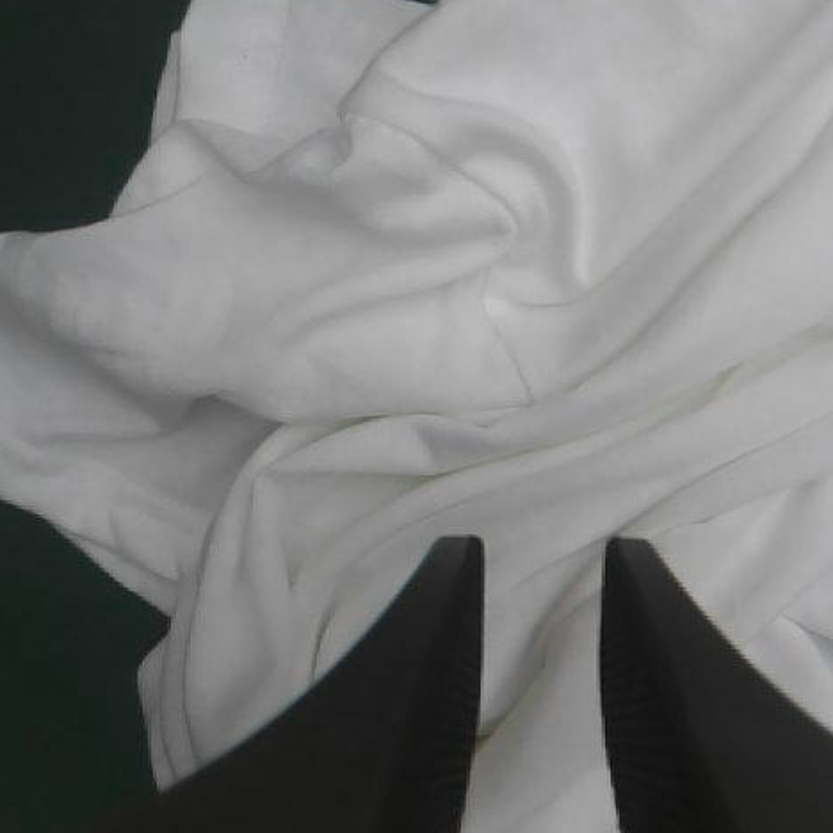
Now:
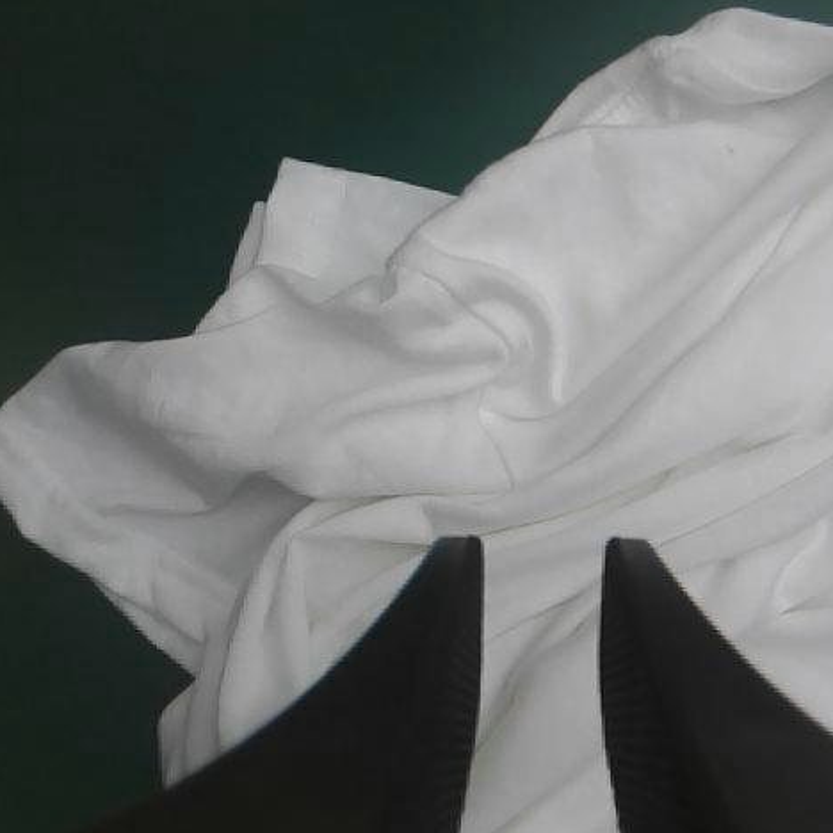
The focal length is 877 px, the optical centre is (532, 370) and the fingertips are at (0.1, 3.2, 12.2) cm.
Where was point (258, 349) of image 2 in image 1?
[189, 237]
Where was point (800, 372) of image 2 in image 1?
out of view
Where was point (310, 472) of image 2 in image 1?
[271, 394]
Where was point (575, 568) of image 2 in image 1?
[615, 498]
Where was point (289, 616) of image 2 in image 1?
[263, 571]
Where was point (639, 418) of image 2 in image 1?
[692, 305]
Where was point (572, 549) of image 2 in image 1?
[608, 476]
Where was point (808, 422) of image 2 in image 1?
out of view
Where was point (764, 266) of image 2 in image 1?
out of view
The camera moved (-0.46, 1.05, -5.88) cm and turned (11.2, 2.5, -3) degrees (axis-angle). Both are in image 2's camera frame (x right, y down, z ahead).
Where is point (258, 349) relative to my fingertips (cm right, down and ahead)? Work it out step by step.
In image 1: (189, 237)
Lens distortion: small
With the camera's turn undone = (189, 237) rotated by (-11.2, -2.5, 3) degrees = (152, 390)
Disparity in x = 152 − 258 = -106 px
Pixels from centre = 152 − 532 = -380 px
Depth = (focal length × move right − pixels from centre × move ahead) ÷ disparity = (877 × (-0.46) − (-380) × (-5.88)) ÷ (-106) = (-403.42 − 2234.4) ÷ (-106) = -2637.82 ÷ (-106) = 24.9 cm
Right of the camera = (x − centre x) × depth ÷ focal length = (258 − 532) × 24.9 ÷ 877 = -7.8 cm
Down from the camera = (y − centre y) × depth ÷ focal length = (349 − 370) × 24.9 ÷ 877 = -0.6 cm
From the fingertips = (right, down, depth) − fingertips = (-7.8, -0.6, 24.9) − (0.1, 3.2, 12.2) = (-7.9, -3.8, 12.7) cm
Would the fingertips close on that exact spot? no
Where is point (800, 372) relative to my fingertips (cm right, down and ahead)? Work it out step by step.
In image 1: out of view, so can't triangulate
Depth ≈ 24.4 cm
Right of the camera = (x − centre x) × depth ÷ focal length = (800 − 532) × 24.4 ÷ 877 = 7.5 cm
Down from the camera = (y − centre y) × depth ÷ focal length = (372 − 370) × 24.4 ÷ 877 = 0.1 cm
From the fingertips = (right, down, depth) − fingertips = (7.5, 0.1, 24.4) − (0.1, 3.2, 12.2) = (7.4, -3.1, 12.2) cm
Would the fingertips close on that exact spot? no
